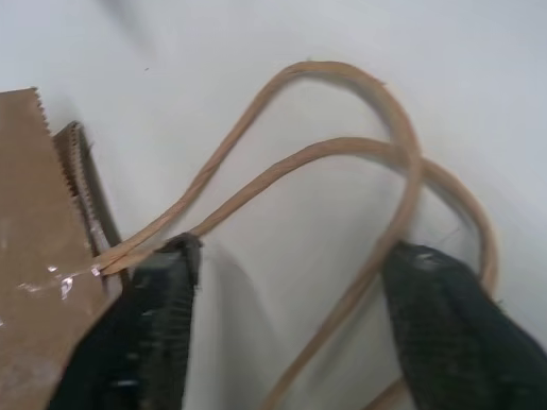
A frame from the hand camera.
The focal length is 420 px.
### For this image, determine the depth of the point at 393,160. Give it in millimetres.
Somewhere near 101 mm.

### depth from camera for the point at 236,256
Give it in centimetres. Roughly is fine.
Its depth is about 12 cm.

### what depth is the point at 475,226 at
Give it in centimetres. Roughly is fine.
The camera is 9 cm from the point at 475,226.

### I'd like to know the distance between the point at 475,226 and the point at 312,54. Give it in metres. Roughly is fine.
0.06 m

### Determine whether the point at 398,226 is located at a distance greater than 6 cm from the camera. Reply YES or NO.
YES

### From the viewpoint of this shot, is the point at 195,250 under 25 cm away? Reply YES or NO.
YES

